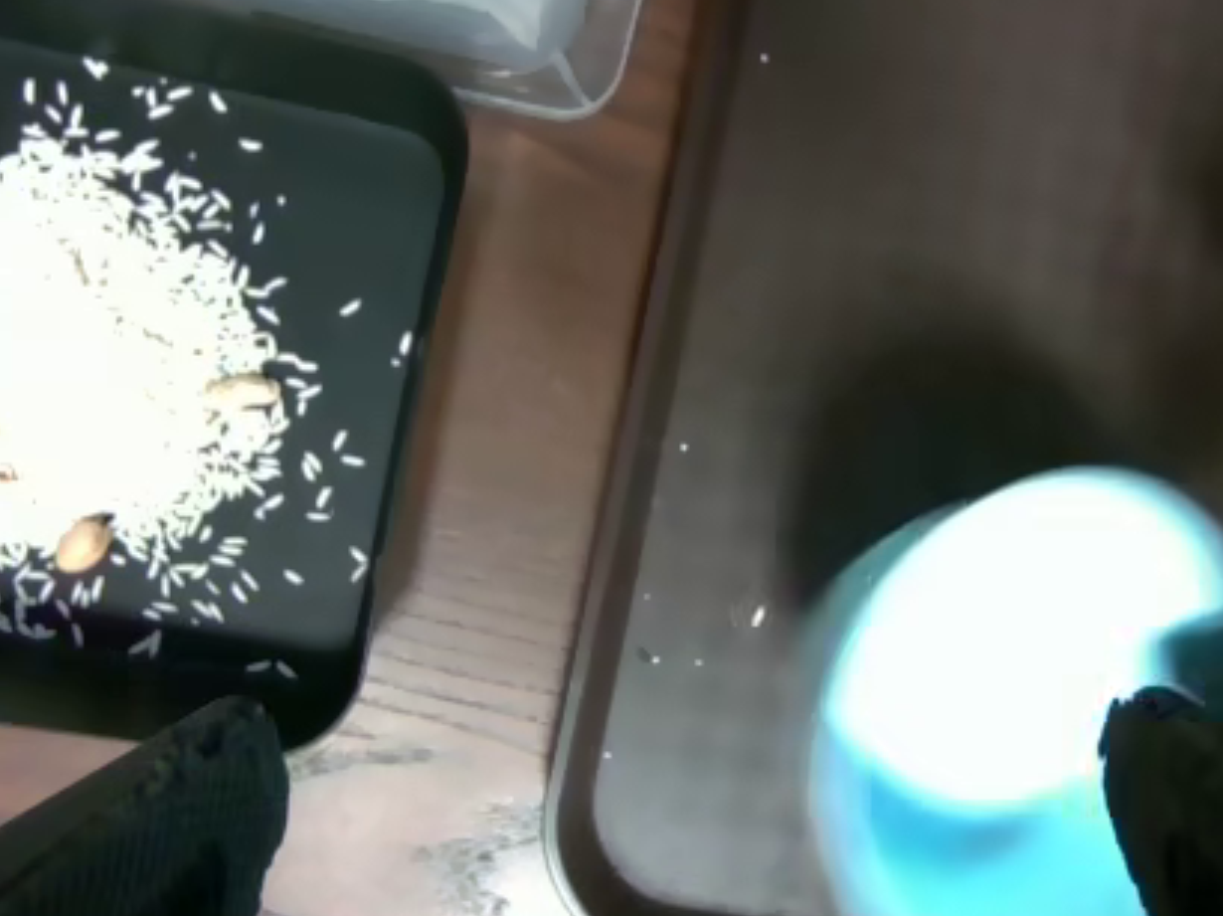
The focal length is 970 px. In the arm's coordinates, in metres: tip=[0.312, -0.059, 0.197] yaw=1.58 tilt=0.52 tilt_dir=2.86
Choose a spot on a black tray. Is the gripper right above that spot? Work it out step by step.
Black tray: pixel (994, 267)
Going straight down, the gripper lands at: (572, 538)
Gap right in the image ≈ 0.136 m
Gap up in the image ≈ 0.089 m
Image right, in the arm's axes = (cos(yaw), sin(yaw)) = (cos(1.58), sin(1.58)) = (-0.009, 1.000)
Image up, in the arm's axes = (-sin(yaw), cos(yaw)) = (-1.000, -0.009)
Move = gap right * image right + gap up * image up = 0.136 * (-0.009, 1.000) + 0.089 * (-1.000, -0.009) = (-0.090, 0.135) m
New position = tip + move = (0.312, -0.059) + (-0.090, 0.135) = (0.222, 0.076) m
Length of the move = sqrt((-0.090)^2 + 0.135^2) = 0.162 m
Lined up (within 0.02 m)? 0.162 >= 0.02, so no
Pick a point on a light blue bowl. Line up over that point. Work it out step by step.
Light blue bowl: pixel (1000, 619)
Going straight down, the gripper lands at: (572, 538)
Gap right in the image ≈ 0.116 m
Gap up in the image ≈ -0.018 m
Image right, in the arm's axes = (cos(yaw), sin(yaw)) = (cos(1.58), sin(1.58)) = (-0.009, 1.000)
Image up, in the arm's axes = (-sin(yaw), cos(yaw)) = (-1.000, -0.009)
Move = gap right * image right + gap up * image up = 0.116 * (-0.009, 1.000) + (-0.018) * (-1.000, -0.009) = (0.017, 0.116) m
New position = tip + move = (0.312, -0.059) + (0.017, 0.116) = (0.329, 0.057) m
Length of the move = sqrt(0.017^2 + 0.116^2) = 0.117 m
Lined up to begin with (within 0.02 m)? 0.117 >= 0.02, so no
